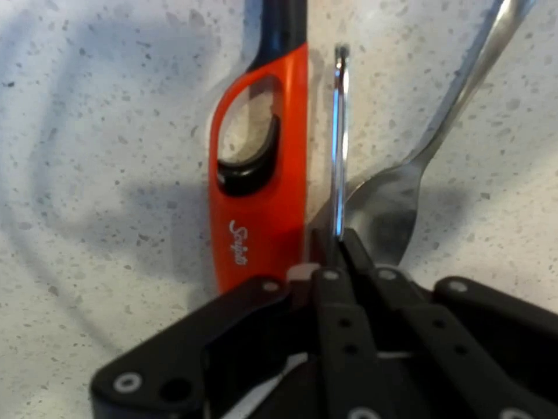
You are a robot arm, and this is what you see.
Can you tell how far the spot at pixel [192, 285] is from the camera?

I'd say 206 mm.

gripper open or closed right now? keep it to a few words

Closed, on a thin metal object

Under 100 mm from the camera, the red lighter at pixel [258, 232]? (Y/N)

N.

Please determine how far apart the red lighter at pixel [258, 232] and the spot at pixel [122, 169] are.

Around 64 mm.

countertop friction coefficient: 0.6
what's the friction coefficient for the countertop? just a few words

0.6

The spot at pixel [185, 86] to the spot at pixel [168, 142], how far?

They're about 24 mm apart.

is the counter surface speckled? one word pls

Yes

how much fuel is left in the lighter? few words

Can't tell from the photo

